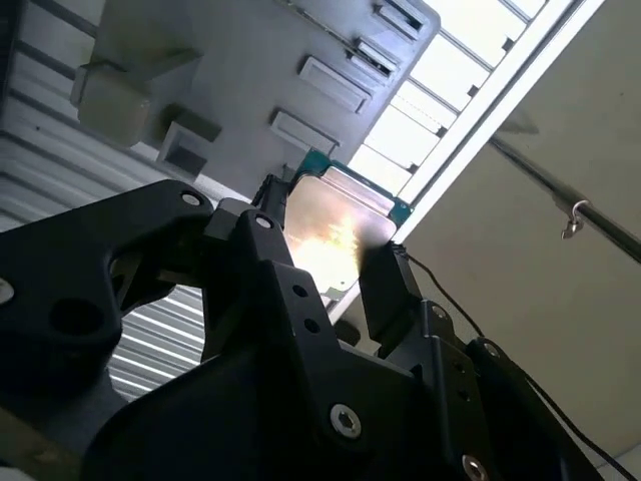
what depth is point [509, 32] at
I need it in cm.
30.3 centimetres, roughly.
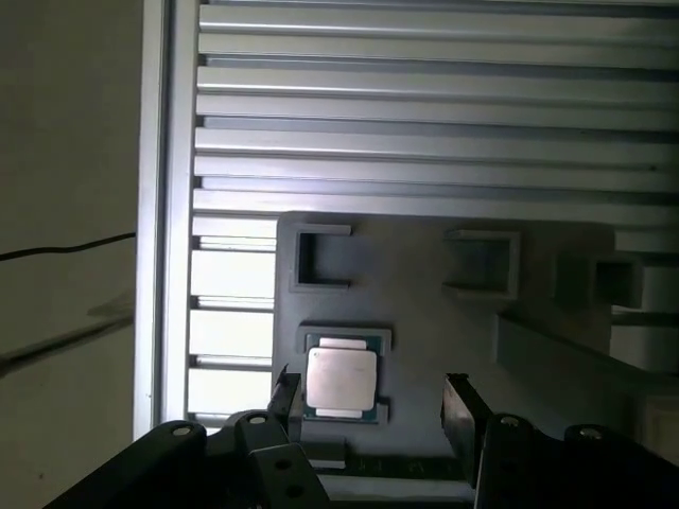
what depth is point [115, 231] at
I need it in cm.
109.9 centimetres, roughly.
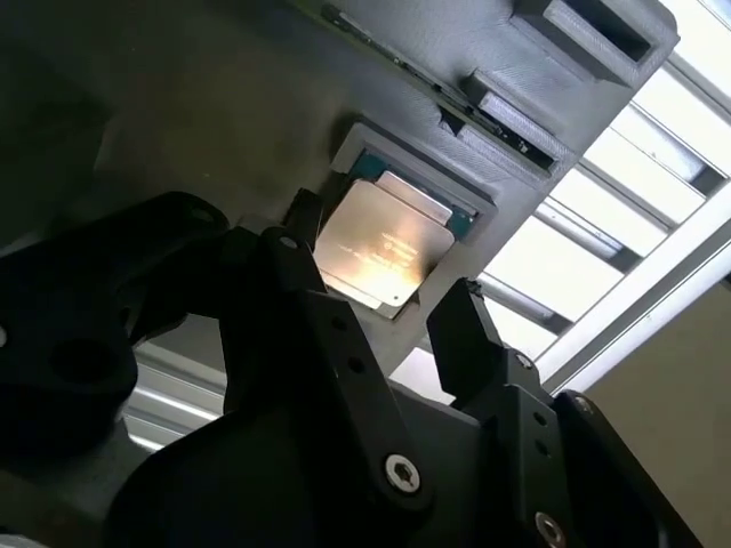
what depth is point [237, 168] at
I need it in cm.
15.8 centimetres, roughly.
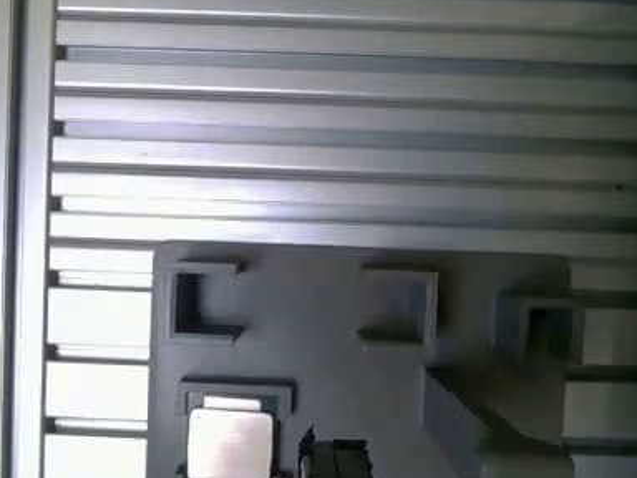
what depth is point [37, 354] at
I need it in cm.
34.1 centimetres, roughly.
